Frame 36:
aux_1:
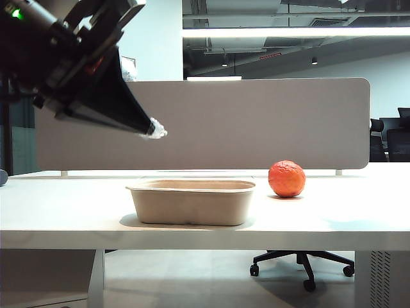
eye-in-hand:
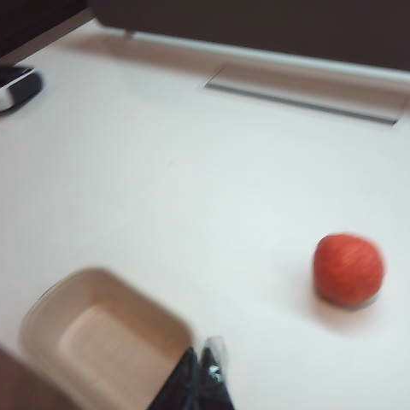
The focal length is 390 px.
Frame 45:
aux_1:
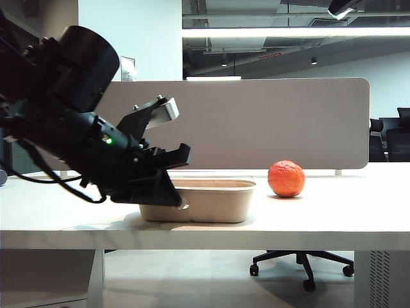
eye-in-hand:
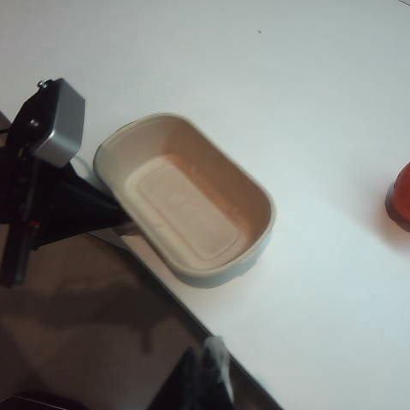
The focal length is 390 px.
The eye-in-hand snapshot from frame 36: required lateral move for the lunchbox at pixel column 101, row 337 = left
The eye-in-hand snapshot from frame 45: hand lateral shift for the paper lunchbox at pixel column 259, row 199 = right by 2.4 centimetres
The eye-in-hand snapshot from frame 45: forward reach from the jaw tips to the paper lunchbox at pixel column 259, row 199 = 26.8 centimetres
